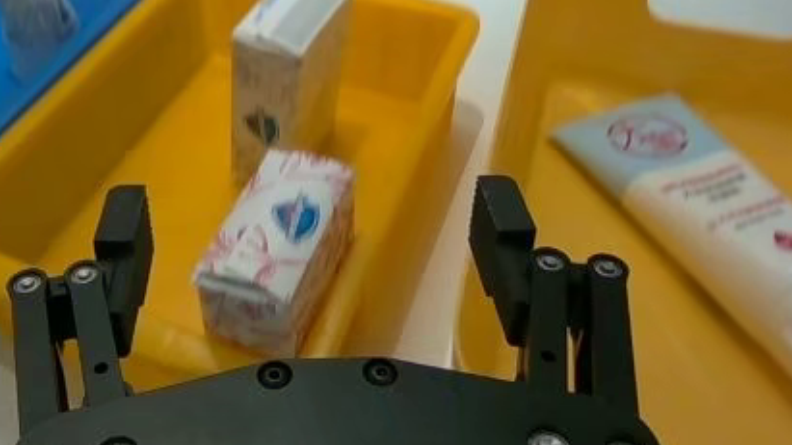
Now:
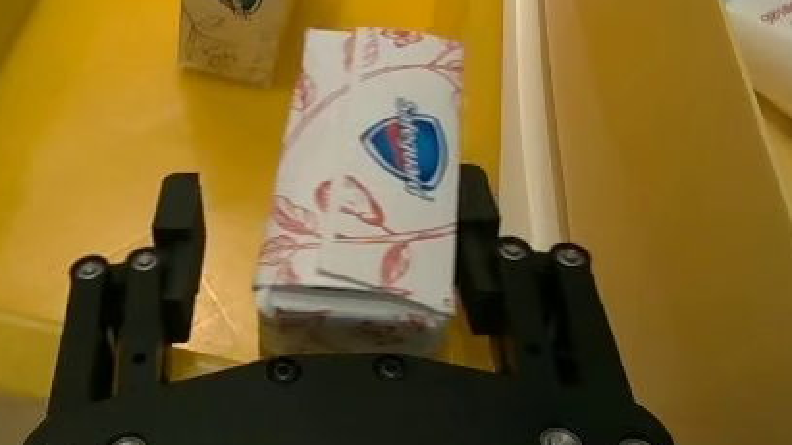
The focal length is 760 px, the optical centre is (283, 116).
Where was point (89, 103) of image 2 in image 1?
[168, 192]
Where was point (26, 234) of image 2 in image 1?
hidden
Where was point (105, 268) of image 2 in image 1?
on the gripper
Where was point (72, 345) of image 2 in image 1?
on the gripper
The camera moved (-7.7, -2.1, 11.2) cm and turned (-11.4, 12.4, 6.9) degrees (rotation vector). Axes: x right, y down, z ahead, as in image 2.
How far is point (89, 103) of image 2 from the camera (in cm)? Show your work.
Match in image 1: (168, 192)
Lens distortion: small
With the camera's turn undone = (168, 192) rotated by (11.4, -12.4, -6.9) degrees = (-7, 64)
Shift in x = -7 - 89 = -96 px
Pixels from centre = -7 - 283 = -290 px
Depth = (focal length * move right - pixels from centre * move ahead) / shift = (760 * (-7.7) - (-290) * 11.2) / (-96) = (-5852 - (-3248)) / (-96) = -2604 / (-96) = 27.1 cm
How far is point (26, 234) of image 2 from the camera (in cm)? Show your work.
Match in image 1: hidden, so can't triangulate
Estimated depth: about 23.9 cm
